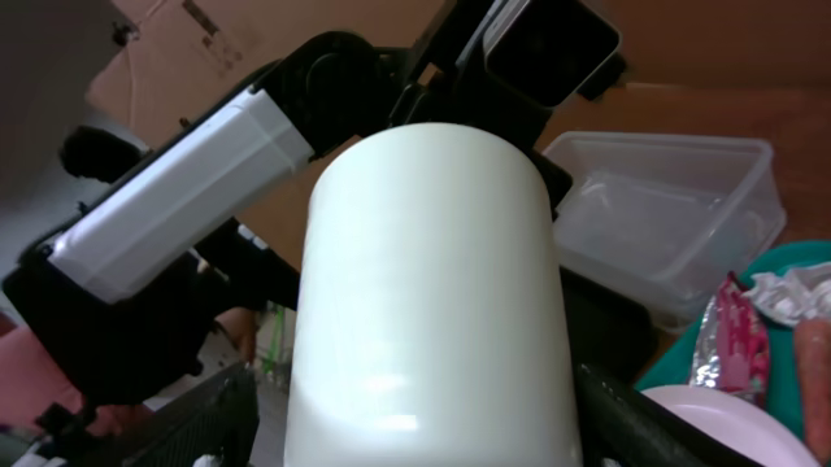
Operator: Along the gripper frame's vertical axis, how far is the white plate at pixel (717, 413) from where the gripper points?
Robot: 22.8 cm down
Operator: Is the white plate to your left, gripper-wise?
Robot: no
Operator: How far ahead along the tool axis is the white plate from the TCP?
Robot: 19.9 cm
